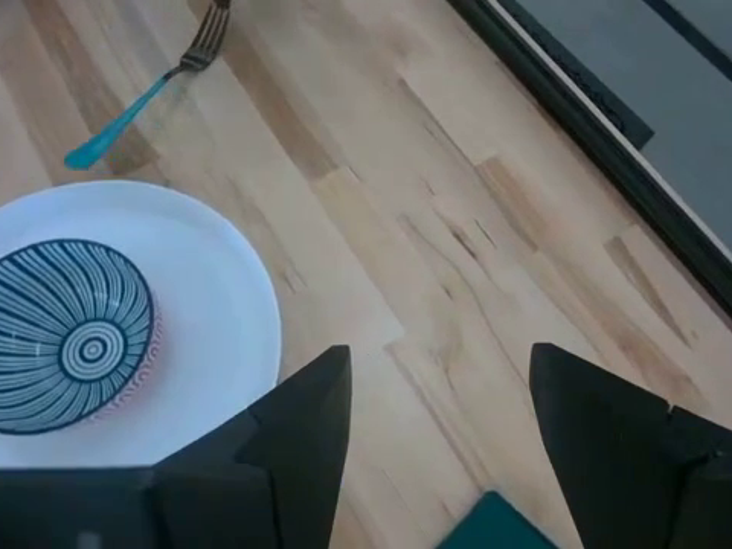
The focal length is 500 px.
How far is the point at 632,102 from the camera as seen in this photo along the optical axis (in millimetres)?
1517

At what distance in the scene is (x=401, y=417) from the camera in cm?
33.8

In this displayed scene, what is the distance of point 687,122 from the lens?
1.490 m

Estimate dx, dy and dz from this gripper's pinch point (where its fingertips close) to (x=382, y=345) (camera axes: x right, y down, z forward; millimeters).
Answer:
(-5, 32, 250)

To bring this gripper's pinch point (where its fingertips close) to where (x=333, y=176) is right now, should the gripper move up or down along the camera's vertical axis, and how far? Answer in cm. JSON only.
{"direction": "up", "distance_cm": 10.0}

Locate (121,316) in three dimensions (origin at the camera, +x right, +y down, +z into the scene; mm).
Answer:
(-164, 28, 342)

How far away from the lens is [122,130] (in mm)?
426

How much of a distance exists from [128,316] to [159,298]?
31 mm

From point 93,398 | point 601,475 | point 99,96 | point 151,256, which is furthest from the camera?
point 99,96

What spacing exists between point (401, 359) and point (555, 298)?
0.130m

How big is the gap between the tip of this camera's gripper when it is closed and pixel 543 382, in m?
0.022

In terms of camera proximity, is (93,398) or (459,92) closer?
(93,398)

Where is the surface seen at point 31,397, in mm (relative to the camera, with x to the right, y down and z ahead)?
(-202, 74, 309)

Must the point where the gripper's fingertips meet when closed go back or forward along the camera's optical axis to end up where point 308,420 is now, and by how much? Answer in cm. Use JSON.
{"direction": "back", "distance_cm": 3.7}

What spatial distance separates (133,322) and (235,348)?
6.8 cm

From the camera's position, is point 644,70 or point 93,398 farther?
point 644,70

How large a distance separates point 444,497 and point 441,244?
0.604ft

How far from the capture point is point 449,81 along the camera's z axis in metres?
0.455

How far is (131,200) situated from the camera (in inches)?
14.91

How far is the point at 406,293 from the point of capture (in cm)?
37.4

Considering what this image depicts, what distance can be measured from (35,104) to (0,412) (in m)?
0.277

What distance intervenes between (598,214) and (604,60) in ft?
4.921

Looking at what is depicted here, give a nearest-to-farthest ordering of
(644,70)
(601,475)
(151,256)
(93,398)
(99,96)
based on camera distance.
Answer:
1. (601,475)
2. (93,398)
3. (151,256)
4. (99,96)
5. (644,70)

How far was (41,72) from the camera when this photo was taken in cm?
44.8

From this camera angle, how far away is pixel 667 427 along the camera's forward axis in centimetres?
6.4

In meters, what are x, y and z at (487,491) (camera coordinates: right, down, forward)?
(0.080, 0.142, 0.317)

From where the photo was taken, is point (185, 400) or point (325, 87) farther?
point (325, 87)
